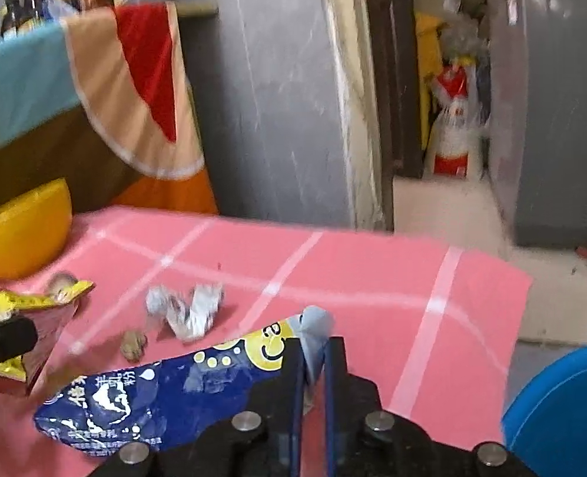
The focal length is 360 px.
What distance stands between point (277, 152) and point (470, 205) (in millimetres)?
850

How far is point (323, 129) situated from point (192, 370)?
0.564m

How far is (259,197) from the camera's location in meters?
0.765

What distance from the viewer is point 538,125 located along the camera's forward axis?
29.11 inches

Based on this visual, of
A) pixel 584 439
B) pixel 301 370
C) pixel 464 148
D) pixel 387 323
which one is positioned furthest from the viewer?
pixel 464 148

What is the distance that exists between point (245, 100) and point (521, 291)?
1.940 ft

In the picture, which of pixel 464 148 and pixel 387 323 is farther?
pixel 464 148

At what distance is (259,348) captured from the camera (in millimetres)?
129

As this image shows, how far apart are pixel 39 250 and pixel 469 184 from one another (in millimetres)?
1448

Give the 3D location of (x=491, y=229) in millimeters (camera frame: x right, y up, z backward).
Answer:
(647, 36, -1062)

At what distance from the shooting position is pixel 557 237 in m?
0.873

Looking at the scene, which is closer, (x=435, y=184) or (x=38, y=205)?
(x=38, y=205)

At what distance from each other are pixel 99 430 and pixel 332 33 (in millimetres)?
597

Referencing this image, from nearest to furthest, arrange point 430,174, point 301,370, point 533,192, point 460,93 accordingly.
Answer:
point 301,370 < point 533,192 < point 460,93 < point 430,174

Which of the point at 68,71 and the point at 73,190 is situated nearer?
the point at 68,71

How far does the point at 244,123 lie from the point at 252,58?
0.440ft

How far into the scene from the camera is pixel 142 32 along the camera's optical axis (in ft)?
1.379

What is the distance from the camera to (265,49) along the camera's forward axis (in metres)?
0.579

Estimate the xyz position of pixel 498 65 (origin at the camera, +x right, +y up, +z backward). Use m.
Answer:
(0.664, 0.583, -0.953)

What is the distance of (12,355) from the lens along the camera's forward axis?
12.8cm

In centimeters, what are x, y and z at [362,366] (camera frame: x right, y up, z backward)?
(3.1, -5.8, -15.5)

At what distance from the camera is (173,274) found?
0.875 ft

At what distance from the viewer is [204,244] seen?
0.296m
